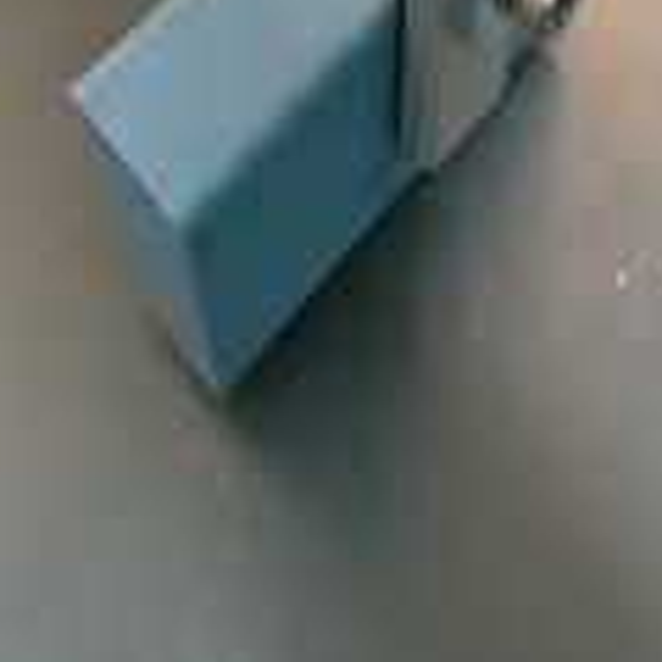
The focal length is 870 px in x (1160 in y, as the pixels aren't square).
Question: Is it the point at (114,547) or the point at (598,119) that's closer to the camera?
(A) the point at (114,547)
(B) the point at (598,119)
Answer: A

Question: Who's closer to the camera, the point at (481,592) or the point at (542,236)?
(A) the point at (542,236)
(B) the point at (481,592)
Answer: B

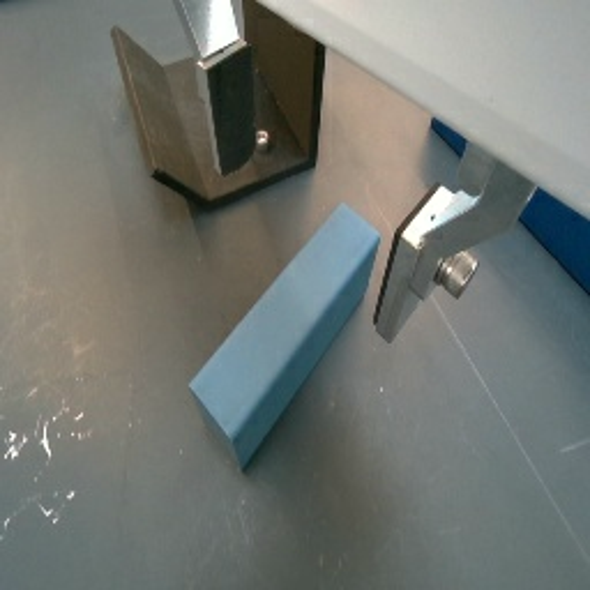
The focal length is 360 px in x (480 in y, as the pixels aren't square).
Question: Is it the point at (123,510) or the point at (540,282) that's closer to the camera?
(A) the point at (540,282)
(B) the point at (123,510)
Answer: B

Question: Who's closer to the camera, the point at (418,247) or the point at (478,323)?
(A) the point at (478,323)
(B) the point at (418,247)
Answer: B

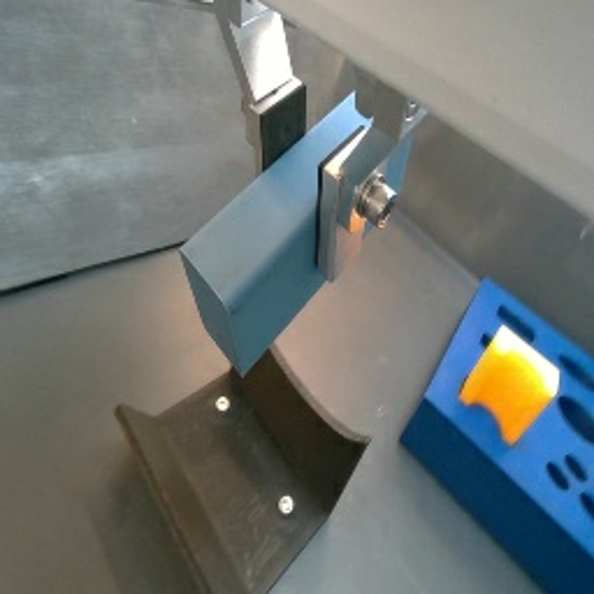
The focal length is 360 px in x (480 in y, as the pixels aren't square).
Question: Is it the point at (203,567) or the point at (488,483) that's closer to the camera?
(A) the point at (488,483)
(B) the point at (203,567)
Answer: B

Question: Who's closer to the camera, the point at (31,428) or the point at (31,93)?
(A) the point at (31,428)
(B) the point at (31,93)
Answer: A

